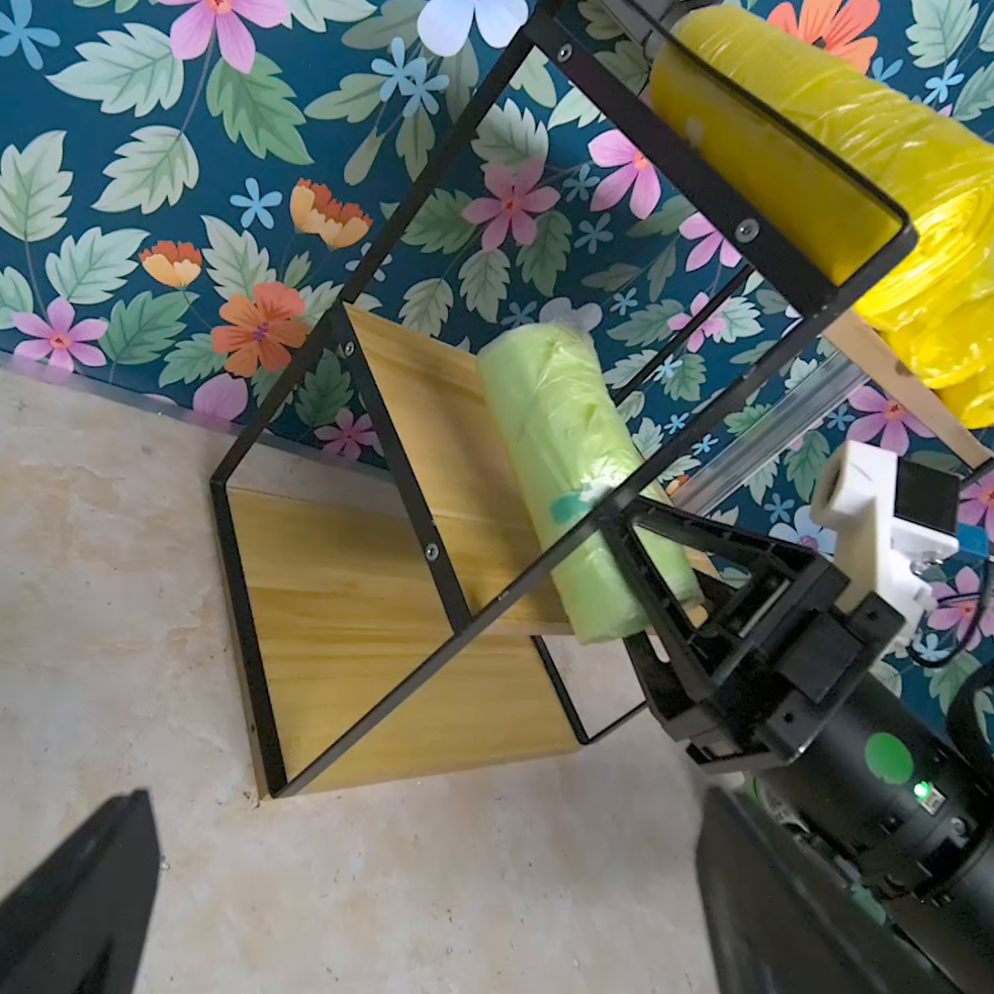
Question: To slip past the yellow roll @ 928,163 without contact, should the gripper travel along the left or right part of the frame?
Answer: left

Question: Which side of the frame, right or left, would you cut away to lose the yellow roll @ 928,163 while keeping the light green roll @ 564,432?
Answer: right

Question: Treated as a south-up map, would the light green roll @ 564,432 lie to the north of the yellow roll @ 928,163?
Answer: yes

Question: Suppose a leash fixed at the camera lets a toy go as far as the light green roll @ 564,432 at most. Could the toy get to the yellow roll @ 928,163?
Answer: yes

